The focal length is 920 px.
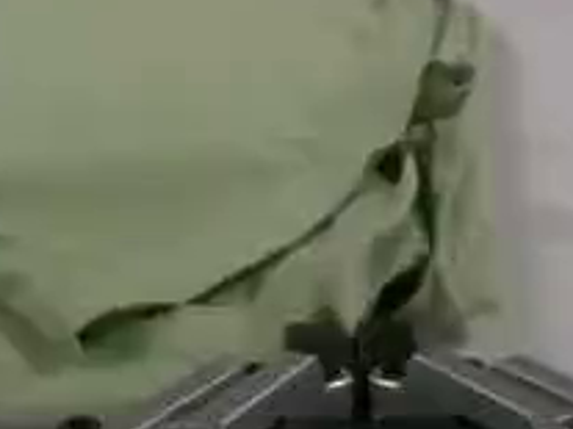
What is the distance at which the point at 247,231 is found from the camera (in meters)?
0.28

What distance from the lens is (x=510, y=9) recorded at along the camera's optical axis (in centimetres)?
44.3

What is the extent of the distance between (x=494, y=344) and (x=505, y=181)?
0.271 feet

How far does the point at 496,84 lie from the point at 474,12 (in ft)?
0.17

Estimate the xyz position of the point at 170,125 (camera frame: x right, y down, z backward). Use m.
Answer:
(-0.040, -0.031, -0.324)

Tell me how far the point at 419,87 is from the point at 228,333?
0.460 ft

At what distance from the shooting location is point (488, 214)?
310 millimetres

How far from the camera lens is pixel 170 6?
40.2 centimetres

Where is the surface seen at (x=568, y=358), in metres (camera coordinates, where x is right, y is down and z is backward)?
(0.082, 0.042, -0.267)

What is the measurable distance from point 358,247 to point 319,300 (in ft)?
0.07

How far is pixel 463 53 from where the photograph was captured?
0.39m

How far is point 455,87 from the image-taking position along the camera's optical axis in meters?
0.34

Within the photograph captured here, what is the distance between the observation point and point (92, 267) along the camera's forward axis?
0.887ft

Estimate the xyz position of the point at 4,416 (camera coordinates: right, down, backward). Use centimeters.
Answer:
(-7.1, 5.0, -23.8)

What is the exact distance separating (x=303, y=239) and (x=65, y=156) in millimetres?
88

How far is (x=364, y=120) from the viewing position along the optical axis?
328 mm

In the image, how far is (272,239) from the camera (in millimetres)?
279
